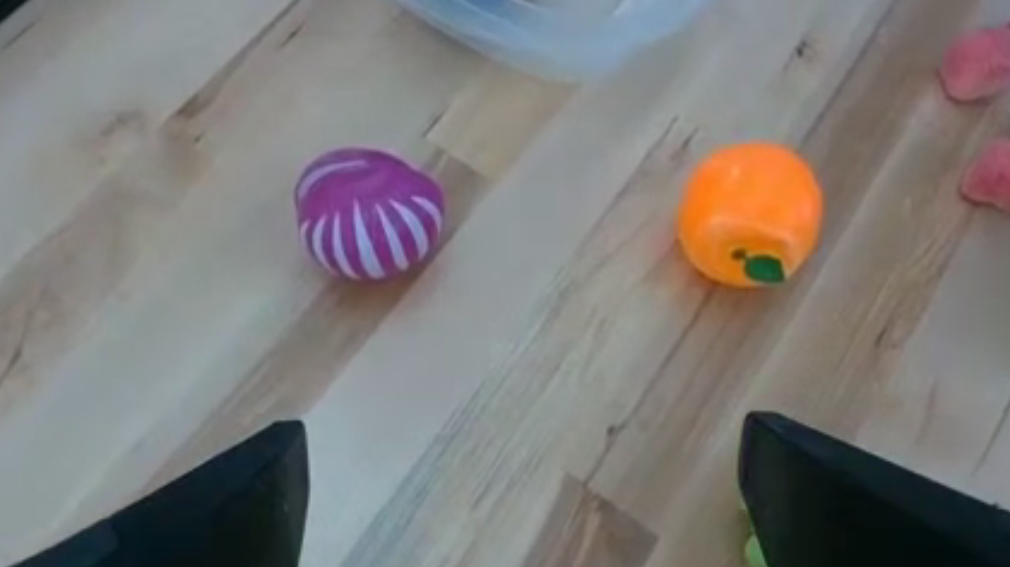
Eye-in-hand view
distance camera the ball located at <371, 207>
27.3 cm
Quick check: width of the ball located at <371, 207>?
5.3 cm
